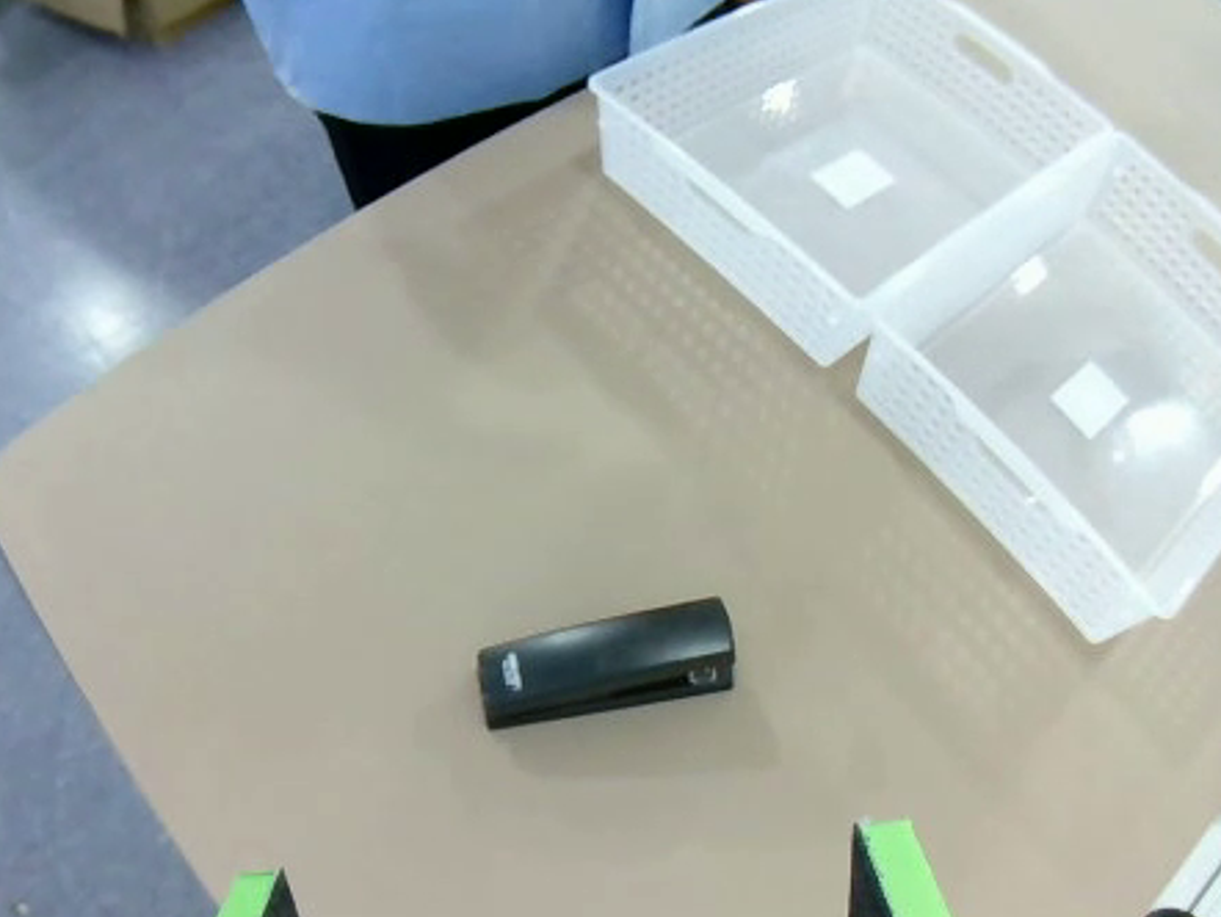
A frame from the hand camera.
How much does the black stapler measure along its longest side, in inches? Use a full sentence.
From one end to the other, the black stapler is roughly 4.4 inches.
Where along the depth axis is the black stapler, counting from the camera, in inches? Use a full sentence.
The depth of the black stapler is 17.0 inches.
